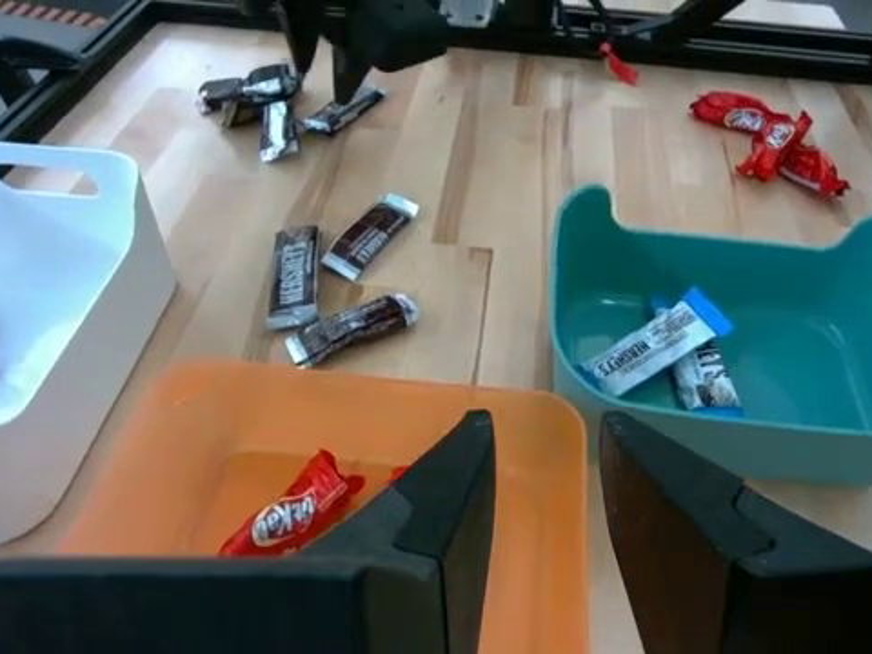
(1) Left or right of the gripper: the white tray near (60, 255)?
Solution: left
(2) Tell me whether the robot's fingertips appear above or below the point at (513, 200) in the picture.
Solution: below
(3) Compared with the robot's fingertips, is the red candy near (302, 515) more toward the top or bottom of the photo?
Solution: bottom
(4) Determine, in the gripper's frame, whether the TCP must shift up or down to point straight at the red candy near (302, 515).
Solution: down
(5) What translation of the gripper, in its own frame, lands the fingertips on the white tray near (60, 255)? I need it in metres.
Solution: 0.282 m left; 0.023 m down; 0.260 m forward
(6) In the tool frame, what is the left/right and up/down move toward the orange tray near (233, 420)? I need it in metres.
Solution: 0.137 m left; 0.081 m down
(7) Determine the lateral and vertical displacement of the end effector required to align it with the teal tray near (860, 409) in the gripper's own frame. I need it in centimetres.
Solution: 19.4 cm right; 9.8 cm down
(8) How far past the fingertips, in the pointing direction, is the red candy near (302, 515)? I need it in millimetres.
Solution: 116 mm
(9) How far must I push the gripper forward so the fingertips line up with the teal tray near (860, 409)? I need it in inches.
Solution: 7.8 in
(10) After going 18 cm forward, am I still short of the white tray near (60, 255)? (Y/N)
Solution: Y
